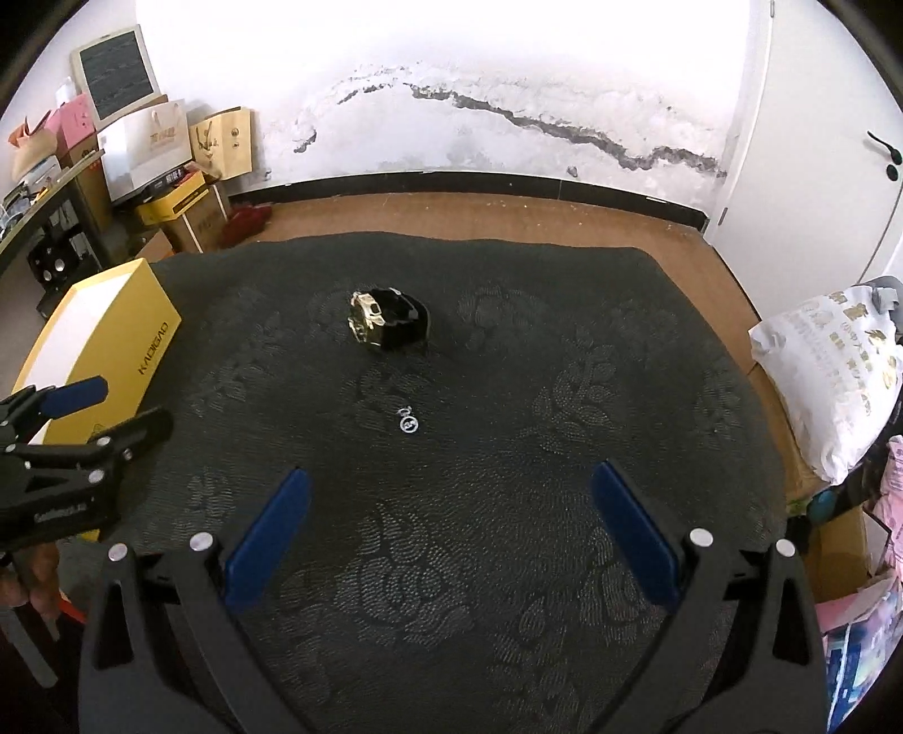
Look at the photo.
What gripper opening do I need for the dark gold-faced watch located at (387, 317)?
I'd say 7.5cm.
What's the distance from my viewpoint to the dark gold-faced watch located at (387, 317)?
Close to 29.0cm.
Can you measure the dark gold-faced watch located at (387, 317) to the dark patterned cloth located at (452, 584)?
My estimate is 21.6cm.
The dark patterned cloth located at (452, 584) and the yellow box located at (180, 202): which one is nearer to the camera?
The nearer one is the dark patterned cloth.
